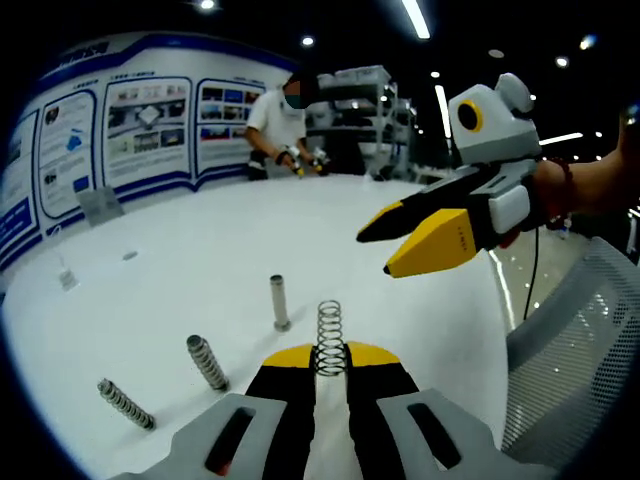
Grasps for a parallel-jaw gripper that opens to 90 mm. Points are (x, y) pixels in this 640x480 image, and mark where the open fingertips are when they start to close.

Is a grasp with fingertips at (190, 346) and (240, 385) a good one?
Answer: Yes

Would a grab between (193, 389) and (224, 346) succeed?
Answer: Yes

